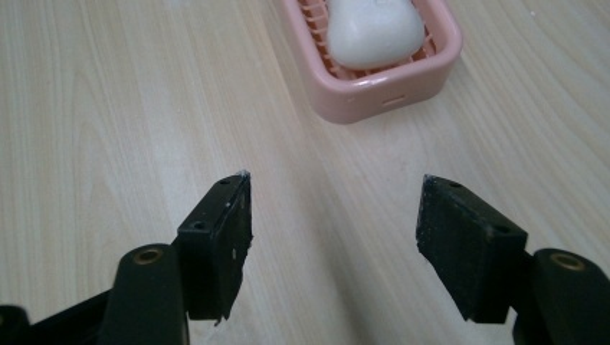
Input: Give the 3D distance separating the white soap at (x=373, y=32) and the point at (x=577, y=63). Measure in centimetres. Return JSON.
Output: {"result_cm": 14.2}
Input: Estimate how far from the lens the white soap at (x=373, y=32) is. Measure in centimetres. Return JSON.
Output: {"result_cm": 15.5}
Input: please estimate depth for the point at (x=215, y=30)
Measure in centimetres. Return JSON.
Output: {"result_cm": 21.5}
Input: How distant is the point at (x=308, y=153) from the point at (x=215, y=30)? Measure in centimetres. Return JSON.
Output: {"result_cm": 11.1}
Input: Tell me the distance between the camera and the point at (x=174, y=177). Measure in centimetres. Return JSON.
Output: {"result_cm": 18.6}
